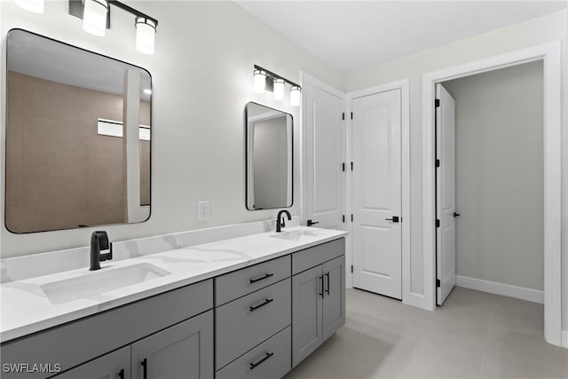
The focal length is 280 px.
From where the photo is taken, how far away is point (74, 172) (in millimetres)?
1318

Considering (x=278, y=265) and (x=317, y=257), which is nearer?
(x=278, y=265)

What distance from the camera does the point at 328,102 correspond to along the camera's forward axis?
3.12 m

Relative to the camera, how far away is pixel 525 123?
307 centimetres

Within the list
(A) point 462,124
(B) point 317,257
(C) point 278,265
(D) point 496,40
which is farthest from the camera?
(A) point 462,124

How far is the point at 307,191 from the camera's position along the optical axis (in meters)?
2.79

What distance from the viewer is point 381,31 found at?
2.47 metres

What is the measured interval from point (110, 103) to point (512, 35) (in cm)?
312

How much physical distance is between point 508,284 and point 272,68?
3476 millimetres

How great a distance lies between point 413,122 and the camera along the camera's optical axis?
2904mm

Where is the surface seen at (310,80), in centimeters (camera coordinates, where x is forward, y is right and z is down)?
(284, 27, -111)

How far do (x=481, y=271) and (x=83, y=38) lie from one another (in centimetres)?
424

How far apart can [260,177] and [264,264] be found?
0.90 metres

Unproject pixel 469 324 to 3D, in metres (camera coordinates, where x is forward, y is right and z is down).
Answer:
(2.50, 1.65, 1.21)

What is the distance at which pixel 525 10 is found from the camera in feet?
7.14

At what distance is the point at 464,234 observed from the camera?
3469 millimetres

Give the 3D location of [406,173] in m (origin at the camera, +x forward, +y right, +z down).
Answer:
(2.94, 1.28, -0.17)

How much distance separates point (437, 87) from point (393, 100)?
16.9 inches

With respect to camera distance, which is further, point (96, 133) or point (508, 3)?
point (508, 3)

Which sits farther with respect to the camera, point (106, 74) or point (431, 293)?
point (431, 293)

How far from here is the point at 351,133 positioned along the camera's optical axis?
3.34m

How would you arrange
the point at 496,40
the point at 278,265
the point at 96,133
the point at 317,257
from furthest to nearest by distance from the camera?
1. the point at 496,40
2. the point at 317,257
3. the point at 278,265
4. the point at 96,133

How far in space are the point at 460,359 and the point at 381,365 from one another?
1.91 feet
